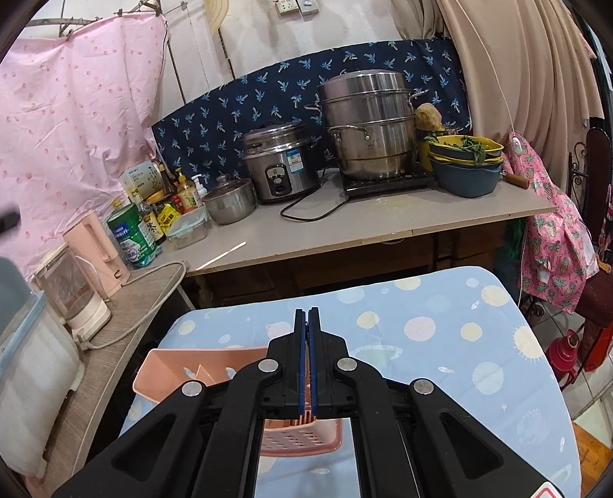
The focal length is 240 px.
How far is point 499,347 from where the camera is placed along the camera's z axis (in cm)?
23.8

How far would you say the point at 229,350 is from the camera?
0.655ft

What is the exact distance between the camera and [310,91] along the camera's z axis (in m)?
0.84

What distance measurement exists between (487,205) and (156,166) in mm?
1370

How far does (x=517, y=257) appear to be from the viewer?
0.61 m

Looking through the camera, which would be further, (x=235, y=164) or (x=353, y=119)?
(x=235, y=164)

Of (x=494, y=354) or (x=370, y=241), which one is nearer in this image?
(x=494, y=354)

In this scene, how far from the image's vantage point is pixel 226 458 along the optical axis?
3.8 centimetres

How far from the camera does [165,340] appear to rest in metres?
0.44

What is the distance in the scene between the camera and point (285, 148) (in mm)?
734

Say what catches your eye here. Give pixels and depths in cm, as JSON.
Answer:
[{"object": "rice cooker", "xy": [278, 169], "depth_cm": 75.6}, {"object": "pink utensil caddy", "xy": [179, 370], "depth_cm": 22.7}, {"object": "worktop", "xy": [443, 331], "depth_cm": 30.1}, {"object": "stacked steamer pot", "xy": [368, 126], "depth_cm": 57.9}, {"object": "cluttered kitchen counter", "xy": [384, 232], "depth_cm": 51.8}]

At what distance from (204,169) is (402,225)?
3.221ft

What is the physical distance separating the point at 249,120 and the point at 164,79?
1.941ft

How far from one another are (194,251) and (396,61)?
1.06 metres

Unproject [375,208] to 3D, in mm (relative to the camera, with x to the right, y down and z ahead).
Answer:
(183, -107, 627)

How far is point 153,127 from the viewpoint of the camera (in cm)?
93.6

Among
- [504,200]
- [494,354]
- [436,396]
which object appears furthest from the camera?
[504,200]

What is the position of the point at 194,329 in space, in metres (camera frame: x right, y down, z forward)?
(-0.236, 0.166, 0.455)
